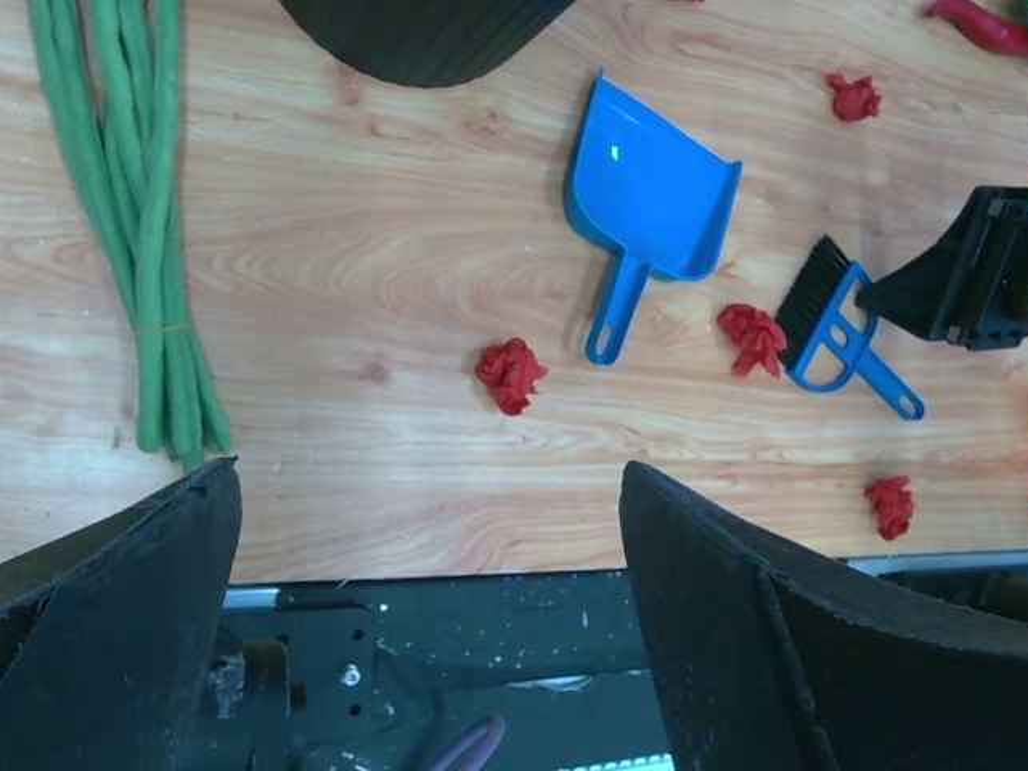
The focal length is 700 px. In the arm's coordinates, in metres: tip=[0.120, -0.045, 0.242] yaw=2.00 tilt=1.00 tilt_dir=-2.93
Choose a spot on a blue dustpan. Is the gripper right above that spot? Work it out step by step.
Blue dustpan: at (651, 183)
Where the gripper would land: (286, 453)
Error right in the picture ≈ 0.234 m
Error up in the picture ≈ 0.181 m
Picture right, in the arm's axes = (cos(yaw), sin(yaw)) = (cos(2.00), sin(2.00)) = (-0.416, 0.909)
Picture up, in the arm's axes = (-sin(yaw), cos(yaw)) = (-0.909, -0.416)
Move = error right × picture right + error up × picture up = 0.234 × (-0.416, 0.909) + 0.181 × (-0.909, -0.416) = (-0.262, 0.137) m
New position = tip + move = (0.120, -0.045) + (-0.262, 0.137) = (-0.142, 0.092) m
Length of the move = √((-0.262)² + 0.137²) = 0.296 m
Lined up (within 0.02 m)? 0.296 ≥ 0.02, so no
